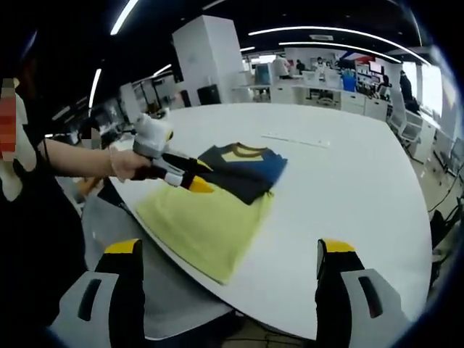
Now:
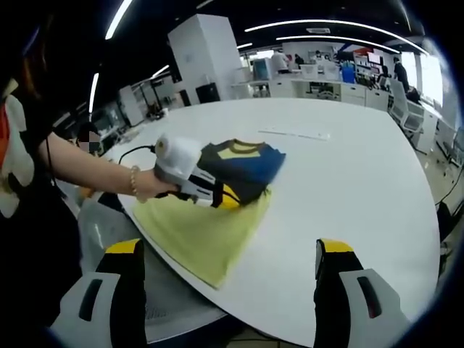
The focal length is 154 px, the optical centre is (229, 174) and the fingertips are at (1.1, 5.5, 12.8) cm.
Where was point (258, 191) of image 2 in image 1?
[261, 193]
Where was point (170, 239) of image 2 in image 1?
[174, 236]
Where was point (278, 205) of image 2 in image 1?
[280, 208]
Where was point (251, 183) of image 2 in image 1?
[254, 186]
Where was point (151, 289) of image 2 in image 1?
[152, 286]
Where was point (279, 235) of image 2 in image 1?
[281, 235]
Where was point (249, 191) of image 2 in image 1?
[253, 194]
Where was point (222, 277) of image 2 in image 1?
[228, 274]
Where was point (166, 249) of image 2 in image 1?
[170, 246]
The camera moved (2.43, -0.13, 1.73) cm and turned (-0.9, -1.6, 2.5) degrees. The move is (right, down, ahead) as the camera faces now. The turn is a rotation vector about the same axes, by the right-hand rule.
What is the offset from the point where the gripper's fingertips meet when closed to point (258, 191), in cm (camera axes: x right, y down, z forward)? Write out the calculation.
In image 1: (261, 193)
Lens distortion: small
Corrected for the turn = (261, 193) rotated by (0.9, 1.6, -2.5) degrees = (266, 189)
Parallax in x = 266 − 258 = 8 px, too small to triangulate
Depth by eye ≈ 35.7 cm
Right of the camera ≈ 6.9 cm
Down from the camera ≈ 3.8 cm
From the fingertips = (right, down, depth) − fingertips = (6.9, 3.8, 35.7) − (1.1, 5.5, 12.8) = (5.8, -1.7, 22.9) cm
If I closed now, would that point be between the fingertips? no
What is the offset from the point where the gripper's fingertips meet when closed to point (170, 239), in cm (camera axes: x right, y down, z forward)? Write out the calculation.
In image 1: (174, 236)
Lens distortion: too large to triangulate
Depth by eye ≈ 31.6 cm
Right of the camera ≈ -13.7 cm
Down from the camera ≈ 15.1 cm
From the fingertips = (right, down, depth) − fingertips = (-13.7, 15.1, 31.6) − (1.1, 5.5, 12.8) = (-14.8, 9.6, 18.8) cm
If I closed now, would that point be between the fingertips? no
